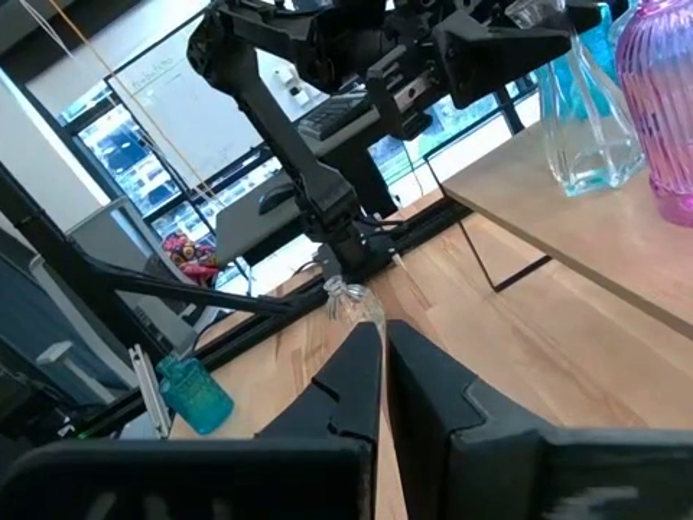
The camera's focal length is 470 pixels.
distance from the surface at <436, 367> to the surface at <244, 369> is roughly 670 mm
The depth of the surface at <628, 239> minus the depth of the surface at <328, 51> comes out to -169 mm.
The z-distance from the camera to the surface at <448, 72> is 309 mm.
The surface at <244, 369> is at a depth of 711 mm.
